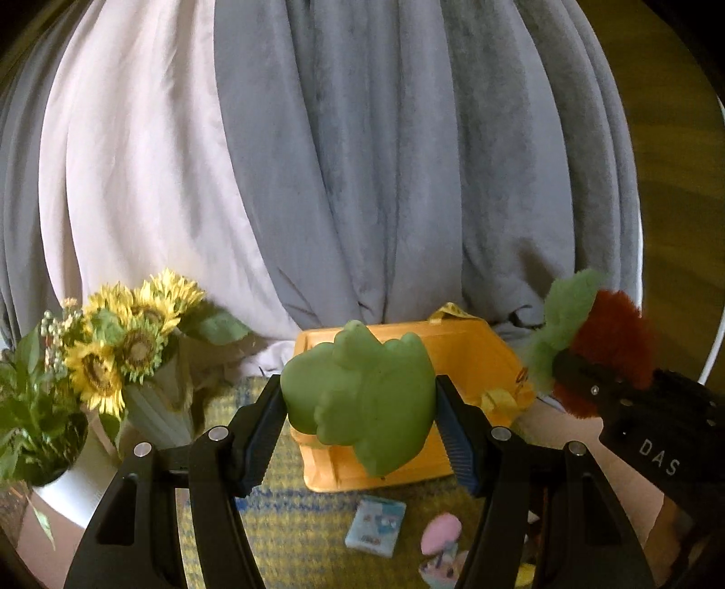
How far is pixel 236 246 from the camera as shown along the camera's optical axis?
0.431 metres

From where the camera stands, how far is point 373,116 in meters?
0.329

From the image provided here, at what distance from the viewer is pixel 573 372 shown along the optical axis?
102 mm

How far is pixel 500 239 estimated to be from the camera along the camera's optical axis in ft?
1.255

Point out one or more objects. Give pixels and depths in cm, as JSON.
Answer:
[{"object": "orange plastic crate", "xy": [493, 362], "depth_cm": 35.1}, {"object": "green foam toy", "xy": [362, 403], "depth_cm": 8.4}, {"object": "small pale blue packet", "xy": [375, 525], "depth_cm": 22.7}]

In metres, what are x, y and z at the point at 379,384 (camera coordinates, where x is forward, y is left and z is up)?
(0.088, -0.006, -0.025)

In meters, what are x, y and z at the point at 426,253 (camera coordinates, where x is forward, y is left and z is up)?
(0.387, -0.096, 0.079)

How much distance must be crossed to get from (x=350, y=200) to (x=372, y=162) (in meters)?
0.066

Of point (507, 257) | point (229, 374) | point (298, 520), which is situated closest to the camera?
point (298, 520)

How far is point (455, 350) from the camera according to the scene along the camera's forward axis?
0.431 m

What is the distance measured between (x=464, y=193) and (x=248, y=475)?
0.472 meters

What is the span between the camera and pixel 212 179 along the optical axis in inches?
14.62

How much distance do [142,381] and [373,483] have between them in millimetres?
290

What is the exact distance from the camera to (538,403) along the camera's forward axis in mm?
415

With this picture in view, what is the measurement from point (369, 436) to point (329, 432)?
0.013 meters

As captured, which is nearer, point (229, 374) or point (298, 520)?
point (298, 520)

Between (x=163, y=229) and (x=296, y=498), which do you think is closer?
(x=296, y=498)

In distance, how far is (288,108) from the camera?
0.915 feet
